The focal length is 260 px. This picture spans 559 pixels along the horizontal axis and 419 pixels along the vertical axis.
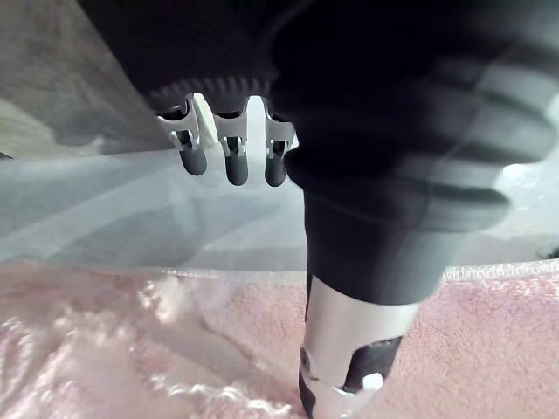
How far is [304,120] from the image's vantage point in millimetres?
58

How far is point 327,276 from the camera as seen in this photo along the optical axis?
6.6 centimetres

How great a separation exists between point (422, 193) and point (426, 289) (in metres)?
0.025

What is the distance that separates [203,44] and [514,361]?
217mm

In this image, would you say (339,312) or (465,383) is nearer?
(339,312)

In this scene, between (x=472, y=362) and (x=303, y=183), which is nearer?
(x=303, y=183)

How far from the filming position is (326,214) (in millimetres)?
60

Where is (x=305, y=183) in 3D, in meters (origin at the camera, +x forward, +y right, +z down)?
(0.063, 0.004, -0.008)

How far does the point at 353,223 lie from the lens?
56 mm

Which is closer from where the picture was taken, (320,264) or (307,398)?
(320,264)

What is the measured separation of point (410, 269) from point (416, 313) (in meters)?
0.124

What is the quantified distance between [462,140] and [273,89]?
0.137 feet

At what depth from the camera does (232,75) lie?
70 mm

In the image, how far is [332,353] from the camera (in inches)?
2.84

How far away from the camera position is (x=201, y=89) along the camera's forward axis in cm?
7.8

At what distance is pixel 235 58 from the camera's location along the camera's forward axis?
2.55 inches

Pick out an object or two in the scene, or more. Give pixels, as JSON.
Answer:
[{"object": "pink towel", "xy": [489, 331]}]

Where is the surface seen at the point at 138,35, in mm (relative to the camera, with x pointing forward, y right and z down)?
(63, -35, -43)
